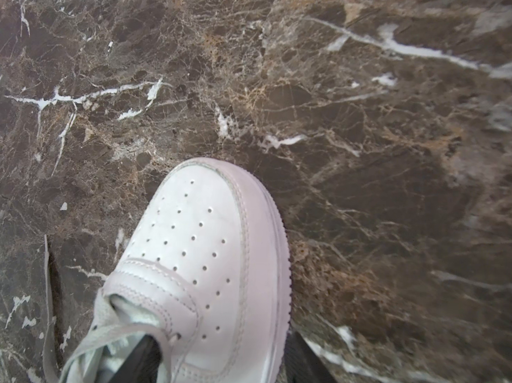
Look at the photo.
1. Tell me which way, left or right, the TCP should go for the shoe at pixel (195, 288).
Left
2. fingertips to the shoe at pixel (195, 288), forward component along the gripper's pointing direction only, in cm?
1.9 cm
